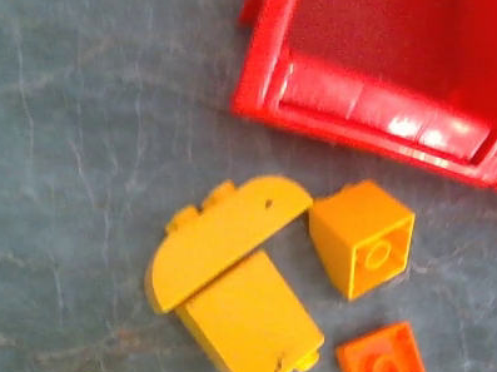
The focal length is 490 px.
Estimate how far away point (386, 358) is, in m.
0.200
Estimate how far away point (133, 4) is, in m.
0.198
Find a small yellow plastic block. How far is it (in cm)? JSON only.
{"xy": [362, 229], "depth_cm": 18.8}
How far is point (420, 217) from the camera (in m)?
0.234
